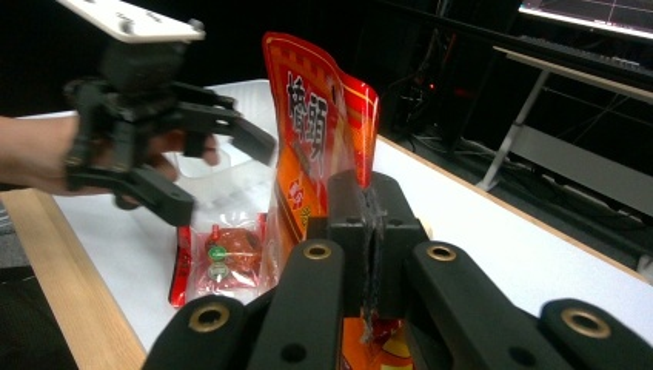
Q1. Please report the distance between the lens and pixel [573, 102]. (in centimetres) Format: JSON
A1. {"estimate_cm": 163.1}

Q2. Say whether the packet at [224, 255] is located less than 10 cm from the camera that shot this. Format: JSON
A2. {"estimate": false}

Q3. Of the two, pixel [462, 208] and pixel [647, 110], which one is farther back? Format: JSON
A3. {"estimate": "pixel [647, 110]"}

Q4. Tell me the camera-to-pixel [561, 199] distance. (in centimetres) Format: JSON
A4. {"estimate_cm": 188.2}

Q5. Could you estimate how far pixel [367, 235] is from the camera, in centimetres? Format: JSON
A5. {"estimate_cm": 8.1}

